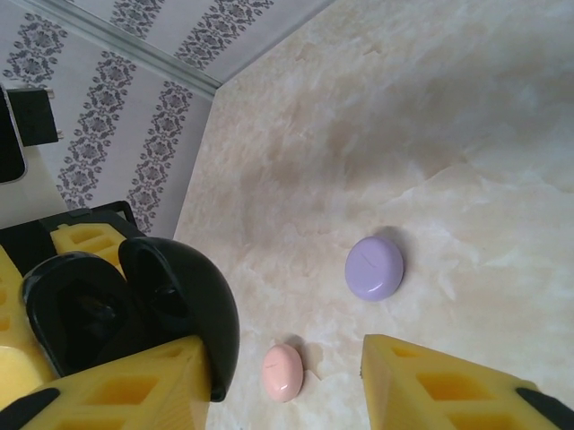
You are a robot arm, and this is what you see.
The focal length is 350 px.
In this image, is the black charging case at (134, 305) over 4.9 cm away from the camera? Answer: yes
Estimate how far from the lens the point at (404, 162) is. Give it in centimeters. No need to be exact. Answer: approximately 29 cm
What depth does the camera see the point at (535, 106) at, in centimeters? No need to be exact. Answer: approximately 21 cm
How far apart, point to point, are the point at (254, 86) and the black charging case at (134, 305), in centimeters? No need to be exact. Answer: approximately 58 cm
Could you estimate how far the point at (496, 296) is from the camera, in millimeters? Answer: approximately 202 mm
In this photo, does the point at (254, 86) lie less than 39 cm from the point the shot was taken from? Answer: no
